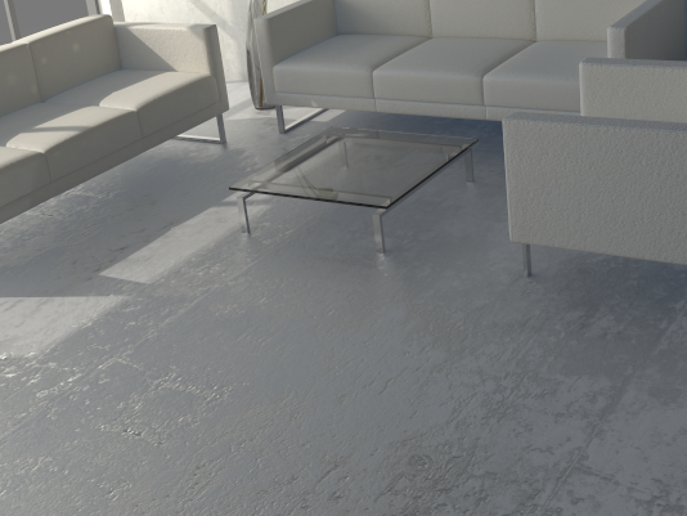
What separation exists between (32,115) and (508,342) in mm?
2664

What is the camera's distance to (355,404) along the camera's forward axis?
3.31m

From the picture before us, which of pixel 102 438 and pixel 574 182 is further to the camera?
pixel 574 182

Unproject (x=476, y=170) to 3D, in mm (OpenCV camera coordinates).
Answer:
(577, -380, 4929)

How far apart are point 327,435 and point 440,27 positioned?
3024mm

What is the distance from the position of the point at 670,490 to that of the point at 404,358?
0.98m

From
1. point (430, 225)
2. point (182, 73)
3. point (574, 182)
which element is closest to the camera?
point (574, 182)

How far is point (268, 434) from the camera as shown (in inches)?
127

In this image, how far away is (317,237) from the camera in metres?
4.46

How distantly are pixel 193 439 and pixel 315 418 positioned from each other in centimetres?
35

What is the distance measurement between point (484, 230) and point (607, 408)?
1.31m

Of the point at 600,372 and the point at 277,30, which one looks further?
the point at 277,30

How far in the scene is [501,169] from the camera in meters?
4.91

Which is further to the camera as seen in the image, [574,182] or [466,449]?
[574,182]

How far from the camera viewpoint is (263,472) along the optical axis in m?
3.05

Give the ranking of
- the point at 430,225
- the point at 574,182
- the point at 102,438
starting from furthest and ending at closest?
1. the point at 430,225
2. the point at 574,182
3. the point at 102,438

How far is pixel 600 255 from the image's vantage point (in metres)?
4.02

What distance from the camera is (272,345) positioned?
3.69m

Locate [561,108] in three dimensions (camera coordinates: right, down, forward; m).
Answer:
(0.93, -0.63, 4.82)

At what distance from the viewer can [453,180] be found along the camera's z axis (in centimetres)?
485

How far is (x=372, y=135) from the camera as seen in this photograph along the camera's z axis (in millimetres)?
4923

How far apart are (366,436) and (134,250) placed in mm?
1740

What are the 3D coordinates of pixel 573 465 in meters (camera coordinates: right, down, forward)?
(0.58, 0.52, 2.92)
